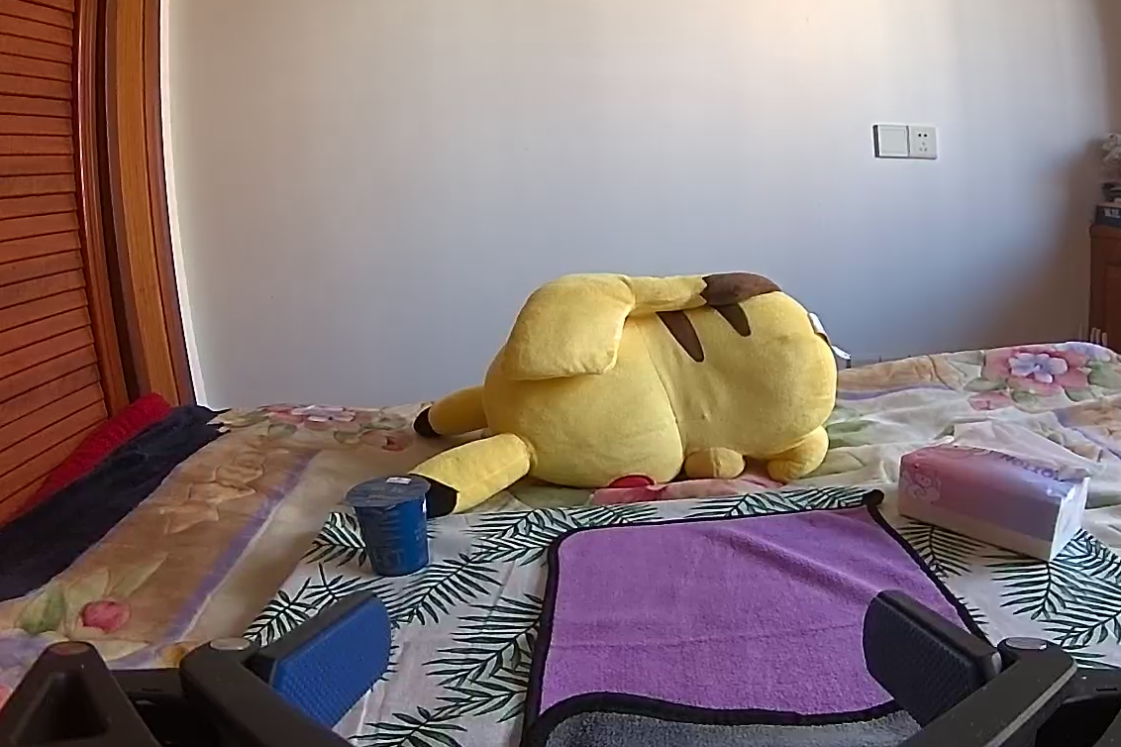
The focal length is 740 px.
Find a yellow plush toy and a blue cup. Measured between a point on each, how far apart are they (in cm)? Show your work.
Yellow plush toy: at (616, 377), depth ~ 75.0 cm
Blue cup: at (390, 507), depth ~ 54.5 cm
Difference across the image ~ 20.3 cm
Depth difference = 75.0 - 54.5 = 20.5 cm
Distance = sqrt(difference across the image**2 + depth difference**2) = sqrt(20.3**2 + 20.5**2) = 28.9 cm
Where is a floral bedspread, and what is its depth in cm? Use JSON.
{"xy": [198, 561], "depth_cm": 57.8}
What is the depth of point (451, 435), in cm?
93.0
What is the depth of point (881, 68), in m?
1.616
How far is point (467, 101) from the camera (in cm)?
162.2
